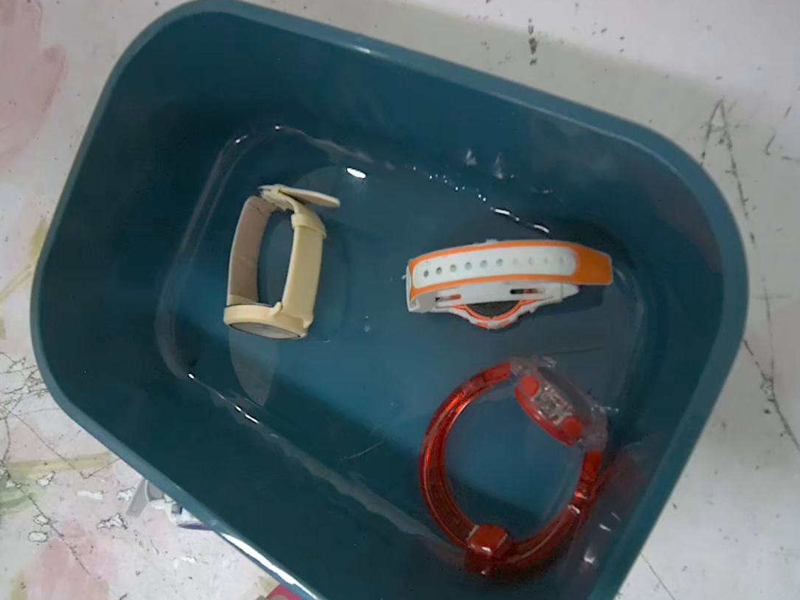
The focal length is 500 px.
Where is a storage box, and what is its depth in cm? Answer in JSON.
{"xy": [101, 256], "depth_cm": 22.9}
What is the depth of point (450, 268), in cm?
18.1
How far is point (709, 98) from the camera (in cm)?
19.1
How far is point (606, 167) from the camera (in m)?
0.16
